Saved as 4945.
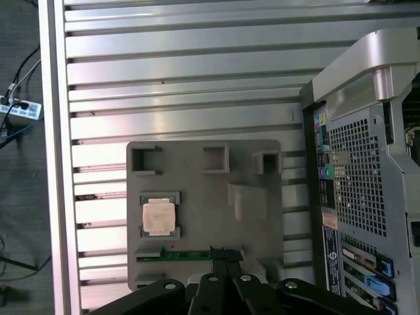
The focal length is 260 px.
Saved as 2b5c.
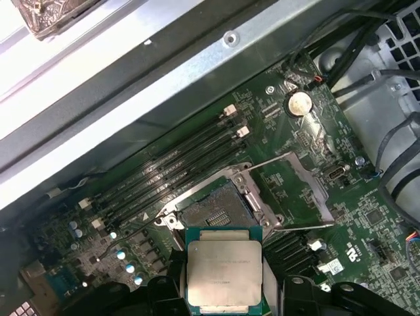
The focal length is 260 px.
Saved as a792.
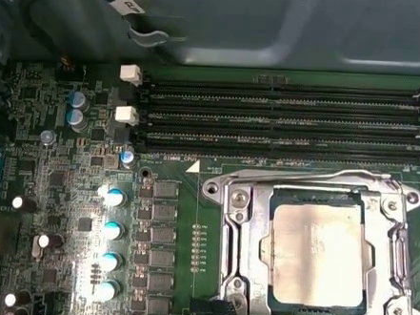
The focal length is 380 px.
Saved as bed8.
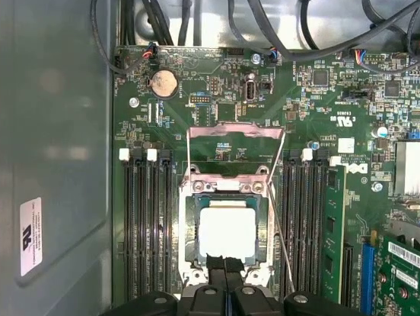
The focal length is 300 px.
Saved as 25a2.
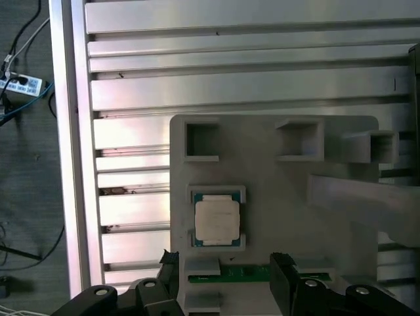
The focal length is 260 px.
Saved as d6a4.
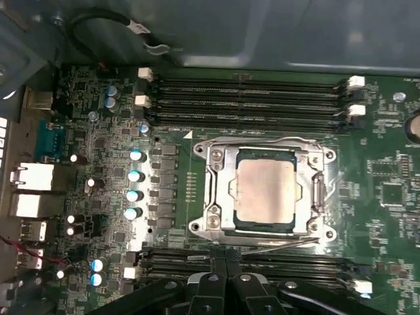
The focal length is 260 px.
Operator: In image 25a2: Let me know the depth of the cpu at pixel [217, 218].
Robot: 0.251 m
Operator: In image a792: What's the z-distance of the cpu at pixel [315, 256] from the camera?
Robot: 0.168 m
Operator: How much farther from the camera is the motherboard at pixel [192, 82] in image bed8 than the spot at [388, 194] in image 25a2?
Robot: 0.092 m
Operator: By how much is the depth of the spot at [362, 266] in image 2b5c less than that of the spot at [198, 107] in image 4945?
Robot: 0.137 m
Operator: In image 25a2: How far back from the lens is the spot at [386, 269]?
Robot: 0.280 m
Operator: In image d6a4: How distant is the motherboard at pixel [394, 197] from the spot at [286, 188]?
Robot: 0.081 m
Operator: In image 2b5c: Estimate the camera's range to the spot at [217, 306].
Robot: 0.152 m
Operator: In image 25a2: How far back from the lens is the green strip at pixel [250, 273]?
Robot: 0.255 m
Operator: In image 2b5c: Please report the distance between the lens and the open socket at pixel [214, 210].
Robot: 0.236 m
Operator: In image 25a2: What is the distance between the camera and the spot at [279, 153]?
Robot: 0.266 m
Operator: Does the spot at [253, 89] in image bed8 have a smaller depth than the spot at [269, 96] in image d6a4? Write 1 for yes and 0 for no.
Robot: 0
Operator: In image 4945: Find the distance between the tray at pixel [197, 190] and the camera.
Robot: 0.364 m
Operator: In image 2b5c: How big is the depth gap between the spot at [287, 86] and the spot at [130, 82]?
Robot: 0.145 m
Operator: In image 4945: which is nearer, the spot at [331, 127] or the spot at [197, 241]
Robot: The spot at [331, 127]
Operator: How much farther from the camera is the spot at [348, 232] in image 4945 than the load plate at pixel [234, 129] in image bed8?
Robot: 0.052 m
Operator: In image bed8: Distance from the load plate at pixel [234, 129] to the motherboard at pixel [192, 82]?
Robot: 0.050 m
